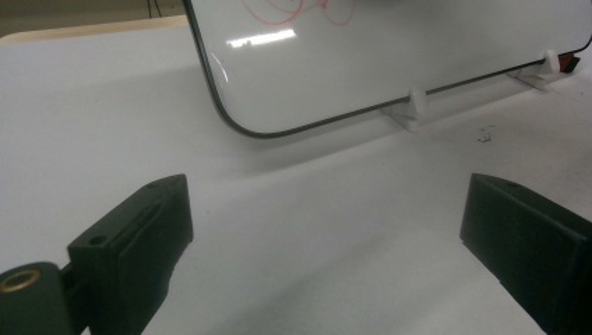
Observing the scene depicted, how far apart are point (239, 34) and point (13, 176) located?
0.168 metres

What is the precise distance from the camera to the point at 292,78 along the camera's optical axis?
18.9cm

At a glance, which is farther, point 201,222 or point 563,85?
point 563,85

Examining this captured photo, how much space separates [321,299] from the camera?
149 mm

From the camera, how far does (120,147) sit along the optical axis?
0.700 ft

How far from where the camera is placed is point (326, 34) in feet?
0.646

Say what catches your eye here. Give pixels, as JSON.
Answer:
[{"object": "red scribble", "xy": [298, 10]}]

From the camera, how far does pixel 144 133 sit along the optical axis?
224 millimetres

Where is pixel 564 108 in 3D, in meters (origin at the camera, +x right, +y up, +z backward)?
(0.249, 0.055, -0.278)

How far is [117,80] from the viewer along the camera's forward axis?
27.1cm

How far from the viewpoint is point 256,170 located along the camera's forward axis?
0.671 feet

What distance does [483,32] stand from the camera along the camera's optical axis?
0.251 m

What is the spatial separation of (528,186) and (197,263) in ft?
0.726

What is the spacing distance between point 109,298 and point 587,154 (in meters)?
0.318

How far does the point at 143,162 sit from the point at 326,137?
0.429 feet

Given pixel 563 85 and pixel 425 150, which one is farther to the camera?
pixel 563 85

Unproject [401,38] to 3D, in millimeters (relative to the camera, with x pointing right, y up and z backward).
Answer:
(76, 94, -219)
